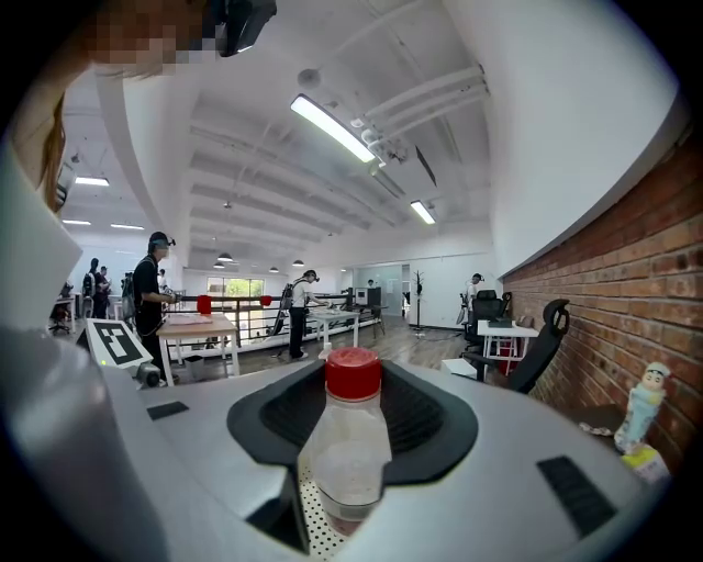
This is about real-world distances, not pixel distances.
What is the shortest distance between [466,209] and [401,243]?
2250 mm

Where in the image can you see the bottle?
(349,440)

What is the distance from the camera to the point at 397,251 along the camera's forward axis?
540.2cm

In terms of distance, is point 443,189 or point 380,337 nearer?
point 443,189

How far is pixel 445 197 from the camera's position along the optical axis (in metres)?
3.210

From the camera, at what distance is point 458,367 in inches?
63.73

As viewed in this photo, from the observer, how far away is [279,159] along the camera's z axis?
2409 mm

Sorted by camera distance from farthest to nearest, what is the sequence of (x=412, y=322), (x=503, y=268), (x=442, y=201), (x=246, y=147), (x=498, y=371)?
(x=412, y=322) → (x=442, y=201) → (x=503, y=268) → (x=246, y=147) → (x=498, y=371)

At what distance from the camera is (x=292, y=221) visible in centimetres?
539.9

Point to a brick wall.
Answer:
(615,287)

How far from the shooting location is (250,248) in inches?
221.84

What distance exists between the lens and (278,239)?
5854 mm

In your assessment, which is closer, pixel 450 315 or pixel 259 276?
pixel 450 315

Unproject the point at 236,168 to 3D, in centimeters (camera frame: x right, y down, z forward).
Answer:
(-245.0, -232.9, 264.3)

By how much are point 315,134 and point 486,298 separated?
3.856 meters

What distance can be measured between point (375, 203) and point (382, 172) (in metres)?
2.128

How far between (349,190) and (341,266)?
2.988 m

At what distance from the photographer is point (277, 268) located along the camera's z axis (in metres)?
5.715

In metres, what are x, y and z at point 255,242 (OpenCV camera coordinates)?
(-3.649, -1.401, 5.525)
